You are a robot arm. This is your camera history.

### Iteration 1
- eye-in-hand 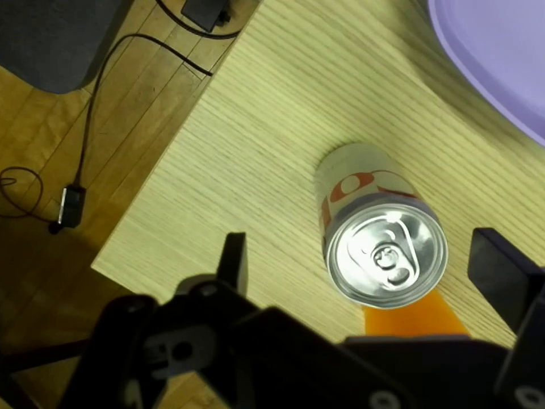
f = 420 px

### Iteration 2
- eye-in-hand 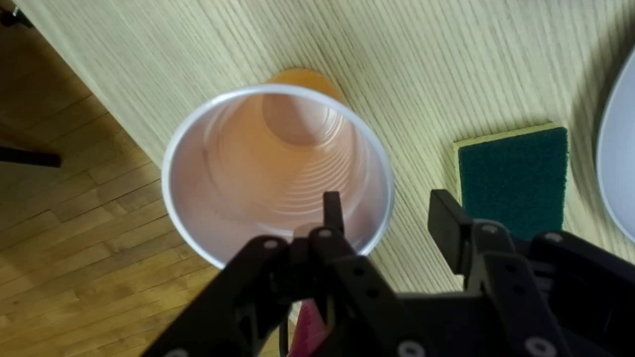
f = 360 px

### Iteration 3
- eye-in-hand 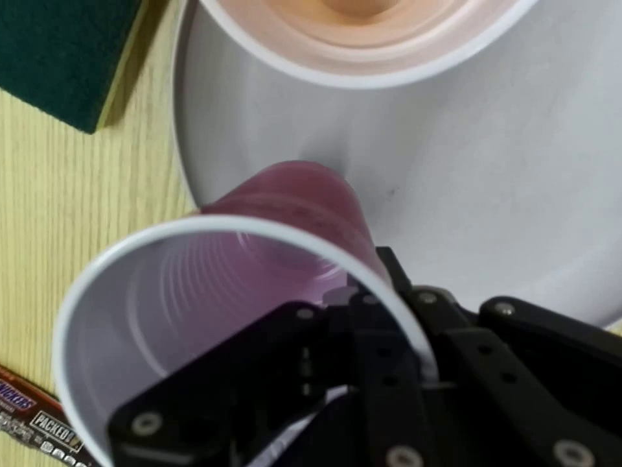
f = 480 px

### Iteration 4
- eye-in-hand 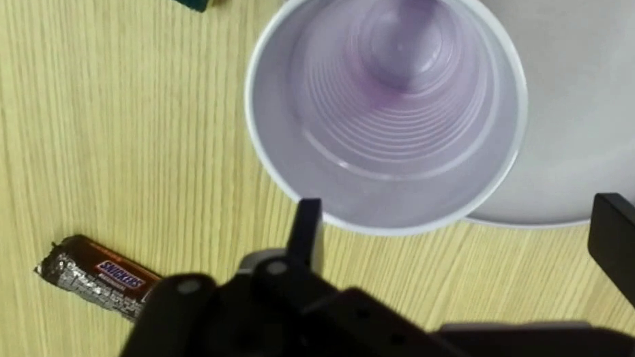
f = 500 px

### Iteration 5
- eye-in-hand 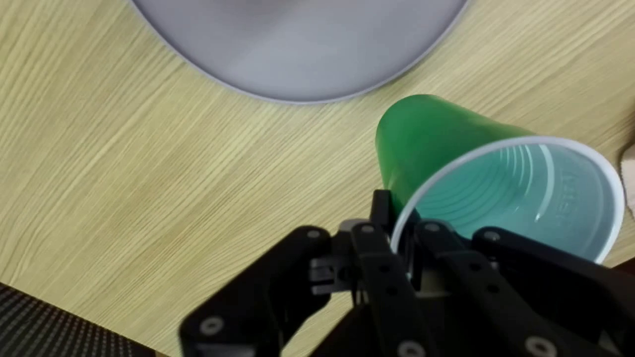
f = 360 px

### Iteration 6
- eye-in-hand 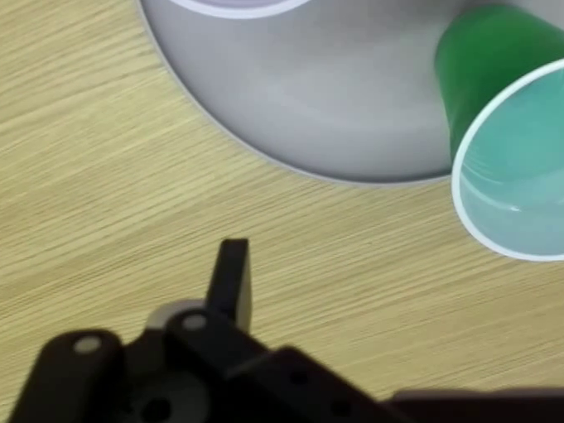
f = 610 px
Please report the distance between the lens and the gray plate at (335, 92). Depth: 343 mm.
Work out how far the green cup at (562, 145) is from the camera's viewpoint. 291 mm.
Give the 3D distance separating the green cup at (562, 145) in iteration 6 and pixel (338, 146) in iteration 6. Estimated: 124 mm.
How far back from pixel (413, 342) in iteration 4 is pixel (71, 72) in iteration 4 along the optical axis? Around 229 mm, I think.
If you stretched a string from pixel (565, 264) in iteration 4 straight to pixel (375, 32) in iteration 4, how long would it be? Close to 189 mm.
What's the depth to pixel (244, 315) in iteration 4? It's about 115 mm away.
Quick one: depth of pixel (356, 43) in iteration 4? 261 mm or so.
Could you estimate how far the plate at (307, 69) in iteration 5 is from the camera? Approximately 301 mm.
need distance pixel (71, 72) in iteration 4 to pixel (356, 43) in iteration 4 Somewhere around 175 mm.
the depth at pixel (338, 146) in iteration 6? About 360 mm.
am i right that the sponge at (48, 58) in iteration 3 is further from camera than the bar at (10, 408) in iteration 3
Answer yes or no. No.
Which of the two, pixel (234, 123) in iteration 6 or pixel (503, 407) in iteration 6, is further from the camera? Pixel (234, 123) in iteration 6 is further.
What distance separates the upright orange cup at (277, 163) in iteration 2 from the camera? Around 242 mm.
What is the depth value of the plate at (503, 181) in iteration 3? 242 mm.
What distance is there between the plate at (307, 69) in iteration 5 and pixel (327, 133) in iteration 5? I get 61 mm.
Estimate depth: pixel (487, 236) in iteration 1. The depth is 145 mm.
